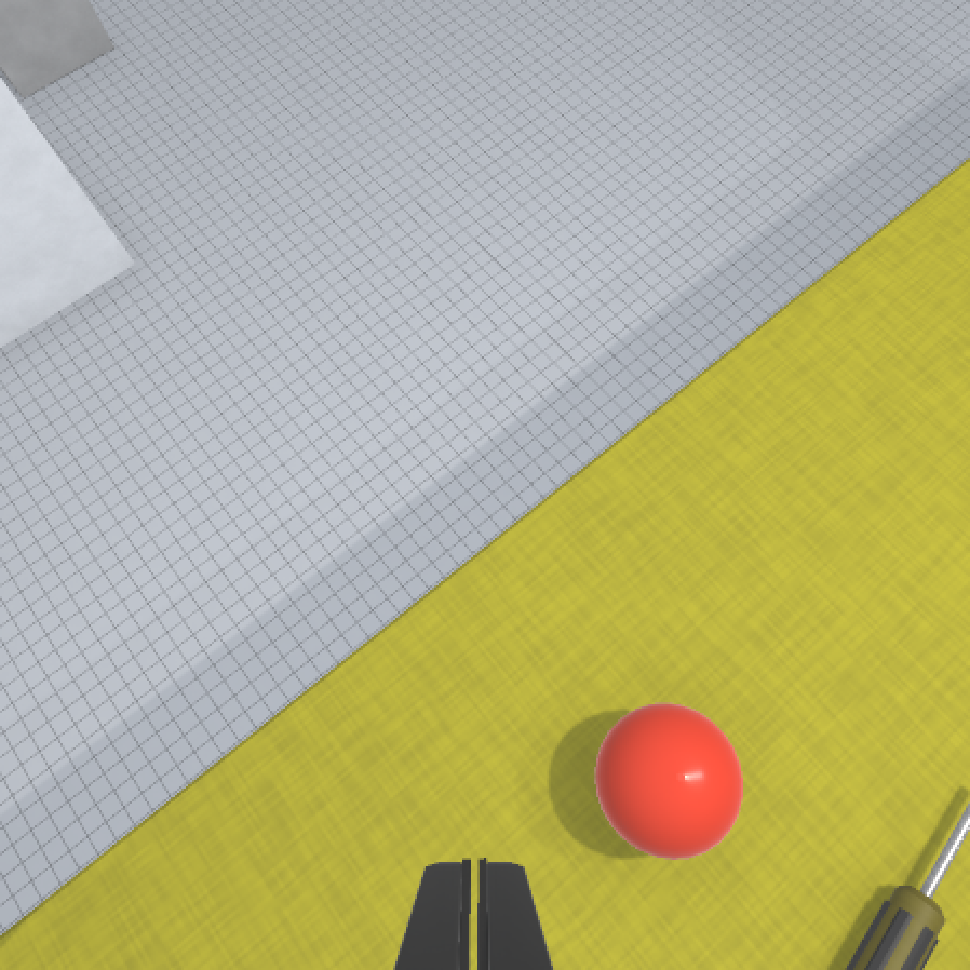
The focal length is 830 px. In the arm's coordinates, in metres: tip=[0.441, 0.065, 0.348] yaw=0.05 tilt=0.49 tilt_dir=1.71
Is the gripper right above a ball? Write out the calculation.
Ball: pixel (668, 780)
Going straight down, the gripper lands at: (507, 823)
Offset right in the image ≈ 0.059 m
Offset up in the image ≈ 0.015 m
Image right, in the arm's axes = (cos(yaw), sin(yaw)) = (cos(0.05), sin(0.05)) = (0.999, 0.050)
Image up, in the arm's axes = (-sin(yaw), cos(yaw)) = (-0.050, 0.999)
Move = offset right × image right + offset up × image up = 0.059 × (0.999, 0.050) + 0.015 × (-0.050, 0.999) = (0.058, 0.018) m
New position = tip + move = (0.441, 0.065) + (0.058, 0.018) = (0.499, 0.083) m
Distance to move = √(0.058² + 0.018²) = 0.061 m
Lined up (within 0.02 m)? 0.061 ≥ 0.02, so no
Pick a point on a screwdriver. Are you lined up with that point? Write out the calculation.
Screwdriver: pixel (912, 912)
Going straight down, the gripper lands at: (507, 823)
Offset right in the image ≈ 0.154 m
Offset up in the image ≈ -0.031 m
Image right, in the arm's axes = (cos(yaw), sin(yaw)) = (cos(0.05), sin(0.05)) = (0.999, 0.050)
Image up, in the arm's axes = (-sin(yaw), cos(yaw)) = (-0.050, 0.999)
Move = offset right × image right + offset up × image up = 0.154 × (0.999, 0.050) + (-0.031) × (-0.050, 0.999) = (0.155, -0.023) m
New position = tip + move = (0.441, 0.065) + (0.155, -0.023) = (0.596, 0.042) m
Distance to move = √(0.155² + (-0.023)²) = 0.157 m
Lined up (within 0.02 m)? 0.157 ≥ 0.02, so no
